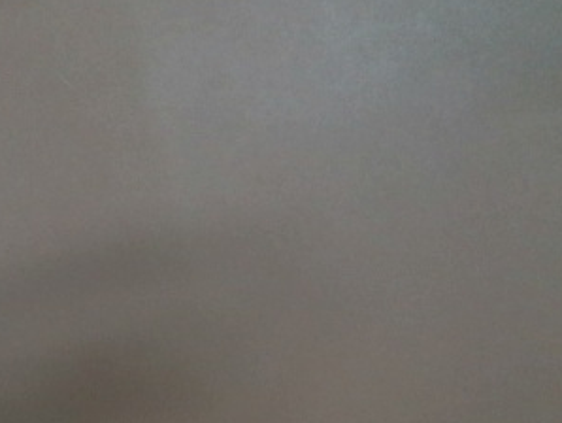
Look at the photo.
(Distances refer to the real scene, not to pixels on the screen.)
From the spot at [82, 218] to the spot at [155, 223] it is 5.6 cm.
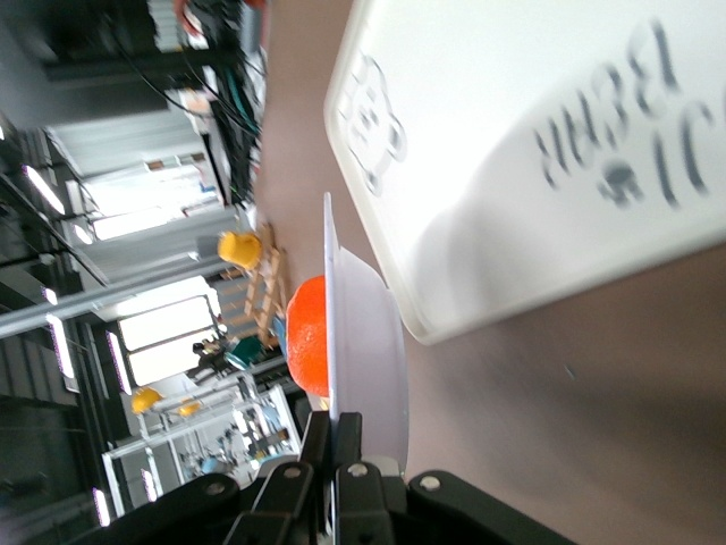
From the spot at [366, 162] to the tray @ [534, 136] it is 22.3 cm.
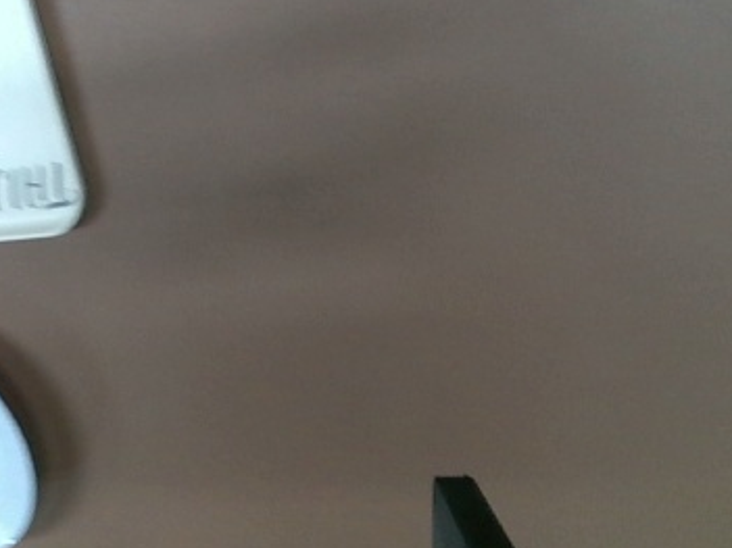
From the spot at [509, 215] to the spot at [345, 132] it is 10.3 cm.
